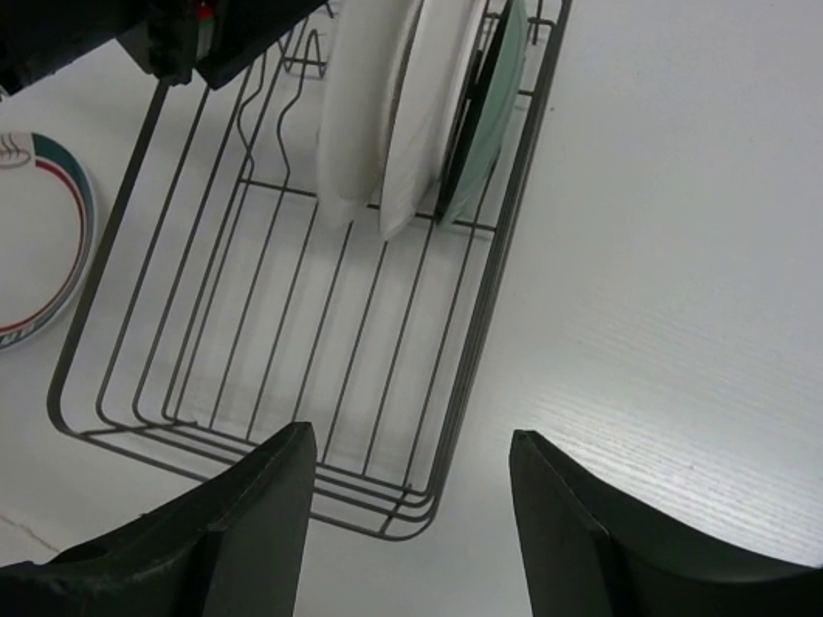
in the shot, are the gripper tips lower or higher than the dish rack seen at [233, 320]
lower
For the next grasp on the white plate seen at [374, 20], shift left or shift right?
left
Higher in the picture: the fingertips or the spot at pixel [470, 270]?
the spot at pixel [470, 270]
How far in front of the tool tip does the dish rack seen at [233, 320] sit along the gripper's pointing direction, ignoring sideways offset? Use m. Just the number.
0.251
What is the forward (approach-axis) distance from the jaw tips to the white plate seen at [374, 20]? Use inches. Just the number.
9.1
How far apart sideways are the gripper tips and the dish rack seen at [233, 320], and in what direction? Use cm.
13.9 left
